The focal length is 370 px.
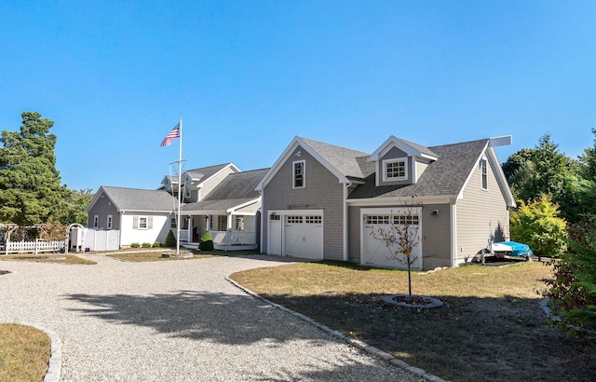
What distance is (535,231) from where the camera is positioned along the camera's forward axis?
20.3 meters

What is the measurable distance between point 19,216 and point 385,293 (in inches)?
978

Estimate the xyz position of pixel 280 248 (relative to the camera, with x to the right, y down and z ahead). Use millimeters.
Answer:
(-1039, 3456, 22188)

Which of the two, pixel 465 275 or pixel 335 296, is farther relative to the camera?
pixel 465 275

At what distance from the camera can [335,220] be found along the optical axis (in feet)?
63.5

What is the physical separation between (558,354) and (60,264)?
19.7m

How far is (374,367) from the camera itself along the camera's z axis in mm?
5082

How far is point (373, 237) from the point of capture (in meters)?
17.3

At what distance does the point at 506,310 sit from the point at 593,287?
15.4 feet

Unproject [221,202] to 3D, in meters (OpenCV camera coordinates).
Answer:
(-6.05, 0.92, 28.94)

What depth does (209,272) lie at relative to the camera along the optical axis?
1495 centimetres

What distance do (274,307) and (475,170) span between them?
44.8ft

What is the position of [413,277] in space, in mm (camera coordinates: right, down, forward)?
(4247, 3181, 13578)

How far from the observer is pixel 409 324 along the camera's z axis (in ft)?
23.6

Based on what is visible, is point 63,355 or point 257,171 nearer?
point 63,355

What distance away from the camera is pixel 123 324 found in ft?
23.2

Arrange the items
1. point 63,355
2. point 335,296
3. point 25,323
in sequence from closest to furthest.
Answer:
point 63,355 → point 25,323 → point 335,296

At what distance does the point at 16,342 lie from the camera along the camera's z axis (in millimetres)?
5812

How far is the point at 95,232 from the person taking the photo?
26.8 m

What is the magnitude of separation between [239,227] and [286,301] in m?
20.1

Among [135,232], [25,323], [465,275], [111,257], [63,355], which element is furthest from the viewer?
[135,232]

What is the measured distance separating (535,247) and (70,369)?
22.3 metres
